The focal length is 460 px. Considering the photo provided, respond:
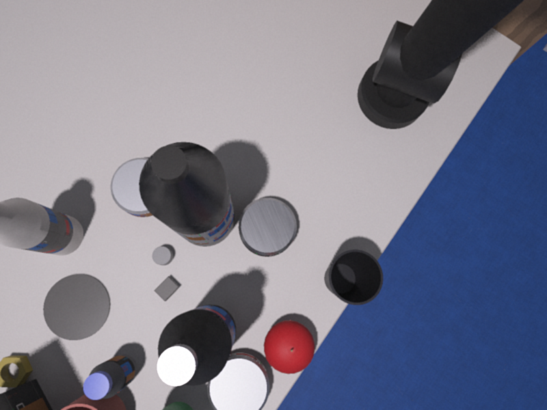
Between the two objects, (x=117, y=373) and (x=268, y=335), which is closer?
(x=117, y=373)

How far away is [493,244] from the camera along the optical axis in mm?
1414

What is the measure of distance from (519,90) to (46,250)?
4.934 ft

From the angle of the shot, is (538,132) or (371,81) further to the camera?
(538,132)

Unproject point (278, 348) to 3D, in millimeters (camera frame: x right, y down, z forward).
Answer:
(7, 190, 602)

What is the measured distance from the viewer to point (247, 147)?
715 millimetres

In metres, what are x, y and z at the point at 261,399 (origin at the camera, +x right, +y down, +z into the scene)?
(-0.016, 0.263, 0.616)

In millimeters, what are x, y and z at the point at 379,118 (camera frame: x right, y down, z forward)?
(164, -133, 702)

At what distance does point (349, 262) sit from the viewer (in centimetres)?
65.9

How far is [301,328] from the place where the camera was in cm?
62.1

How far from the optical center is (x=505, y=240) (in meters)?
1.418

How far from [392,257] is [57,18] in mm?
1072

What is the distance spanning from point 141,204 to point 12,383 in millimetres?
296

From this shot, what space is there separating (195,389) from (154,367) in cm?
6.6

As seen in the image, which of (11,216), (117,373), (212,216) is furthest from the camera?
(117,373)

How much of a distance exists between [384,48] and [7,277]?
63.4 centimetres

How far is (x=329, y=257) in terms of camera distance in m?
0.690

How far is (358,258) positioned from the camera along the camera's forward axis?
62.3cm

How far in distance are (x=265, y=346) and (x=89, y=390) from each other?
224 mm

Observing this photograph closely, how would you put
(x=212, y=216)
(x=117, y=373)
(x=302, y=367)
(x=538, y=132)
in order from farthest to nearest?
(x=538, y=132) > (x=302, y=367) > (x=117, y=373) > (x=212, y=216)

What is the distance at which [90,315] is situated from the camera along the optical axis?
0.655 m

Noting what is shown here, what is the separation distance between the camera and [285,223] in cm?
66.1

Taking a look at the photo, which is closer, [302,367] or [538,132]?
[302,367]
